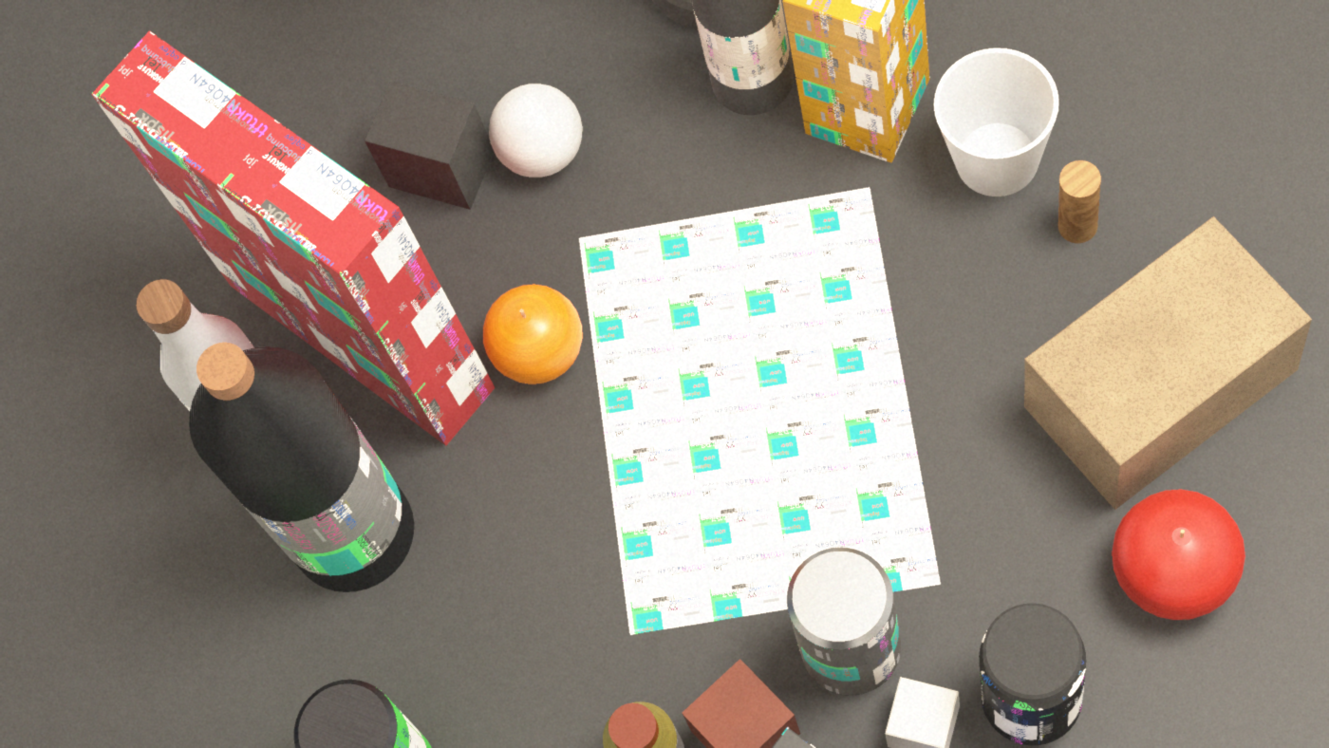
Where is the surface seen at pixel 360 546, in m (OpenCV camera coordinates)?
(-0.200, 0.113, 1.670)

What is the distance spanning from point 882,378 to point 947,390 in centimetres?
4.6

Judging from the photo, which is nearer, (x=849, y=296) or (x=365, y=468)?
(x=365, y=468)

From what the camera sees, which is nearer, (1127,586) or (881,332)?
(1127,586)

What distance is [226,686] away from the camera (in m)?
1.726

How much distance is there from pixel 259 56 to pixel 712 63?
361 millimetres

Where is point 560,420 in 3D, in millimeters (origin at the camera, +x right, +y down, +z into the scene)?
(-72, 32, 1766)

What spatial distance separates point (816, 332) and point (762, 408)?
0.067 m

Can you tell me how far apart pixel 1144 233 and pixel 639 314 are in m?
0.356

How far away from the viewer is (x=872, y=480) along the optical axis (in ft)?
5.642

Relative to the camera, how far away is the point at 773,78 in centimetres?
179.4

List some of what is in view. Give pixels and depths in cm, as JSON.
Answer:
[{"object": "ball", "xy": [535, 130], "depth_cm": 178.0}, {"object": "can", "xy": [845, 620], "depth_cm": 156.0}]

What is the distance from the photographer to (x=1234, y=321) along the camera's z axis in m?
1.632

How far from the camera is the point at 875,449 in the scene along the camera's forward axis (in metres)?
1.728

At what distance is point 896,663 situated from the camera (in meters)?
1.661

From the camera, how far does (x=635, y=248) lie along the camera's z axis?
180.6cm

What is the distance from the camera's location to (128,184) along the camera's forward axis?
1.880 meters
